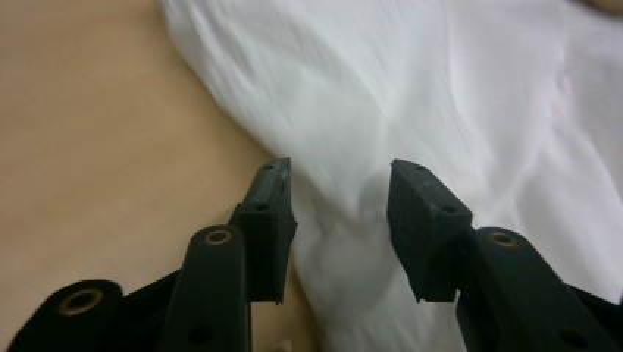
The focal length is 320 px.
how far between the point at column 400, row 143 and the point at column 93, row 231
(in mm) approx. 125 millimeters
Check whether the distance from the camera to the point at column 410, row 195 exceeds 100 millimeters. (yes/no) no
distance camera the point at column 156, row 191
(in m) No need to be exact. approx. 0.13 meters
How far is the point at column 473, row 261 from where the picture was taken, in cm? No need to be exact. approx. 7 centimeters
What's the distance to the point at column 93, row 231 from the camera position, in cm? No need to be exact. approx. 12 centimeters
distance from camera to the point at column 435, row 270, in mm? approx. 75 millimeters
